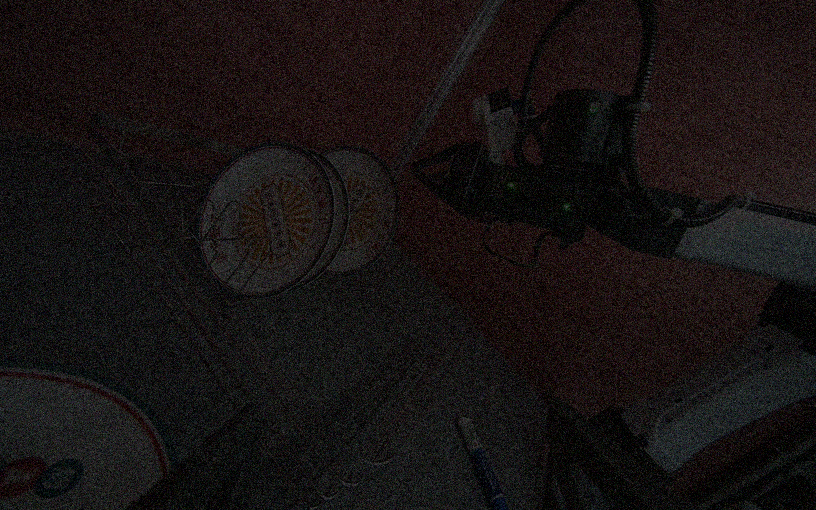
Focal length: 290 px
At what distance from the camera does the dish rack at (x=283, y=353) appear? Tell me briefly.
The range from the camera to the dish rack at (x=283, y=353) is 0.338 m.
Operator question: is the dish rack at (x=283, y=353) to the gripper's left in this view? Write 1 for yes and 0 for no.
1
